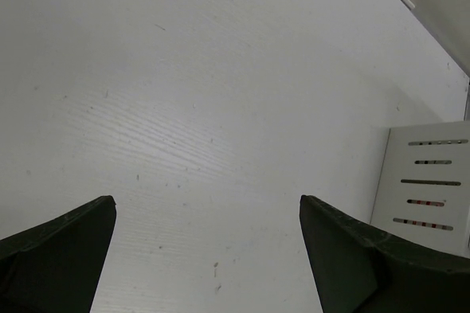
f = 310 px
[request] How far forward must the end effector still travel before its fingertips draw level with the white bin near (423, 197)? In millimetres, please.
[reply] Measured along the approach axis, the fingertips are short of the white bin near (423, 197) by 166 millimetres.
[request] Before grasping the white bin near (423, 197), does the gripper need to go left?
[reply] nope
